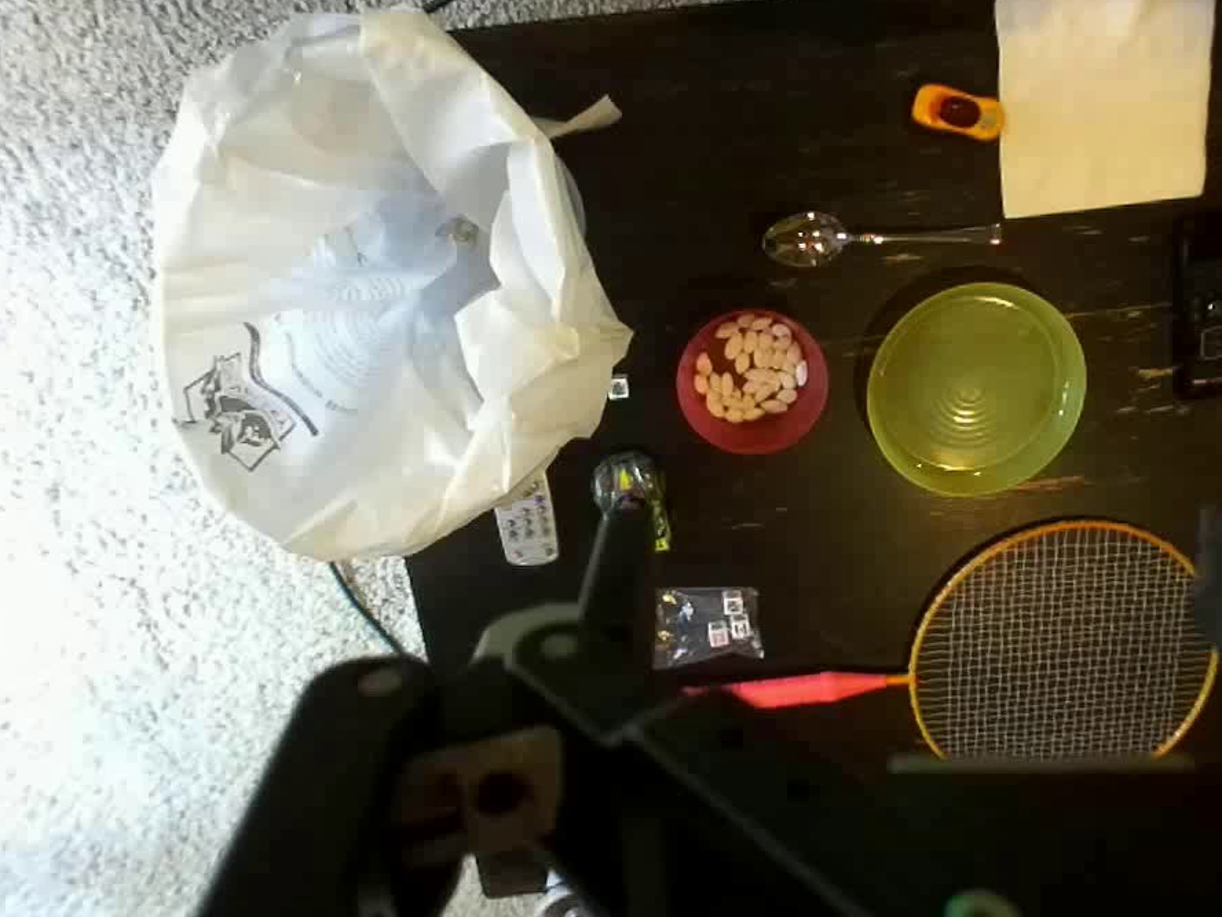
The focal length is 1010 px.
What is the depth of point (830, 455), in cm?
87.3
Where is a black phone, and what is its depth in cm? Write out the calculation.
Pixel: (1211, 233)
Opposite edges: (1210, 394), (1213, 211)
Size in pixels = sqrt((1213 - 1210)^2 + (394 - 211)^2) = 183 px
True size: about 15.3 cm
Distance from the camera = focal length * true size / size in pixels = 1010 * 15.3 / 183 = 84.4 cm
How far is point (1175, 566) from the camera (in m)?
0.912
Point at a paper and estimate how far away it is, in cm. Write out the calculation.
Pixel: (1101, 81)
Opposite edges: (1003, 104), (1209, 86)
Size in pixels = sqrt((1209 - 1003)^2 + (104 - 86)^2) = 207 px
True size: about 16.0 cm
Distance from the camera = focal length * true size / size in pixels = 1010 * 16.0 / 207 = 78.1 cm
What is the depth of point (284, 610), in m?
1.303
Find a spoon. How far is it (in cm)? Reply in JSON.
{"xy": [808, 237], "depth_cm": 81.0}
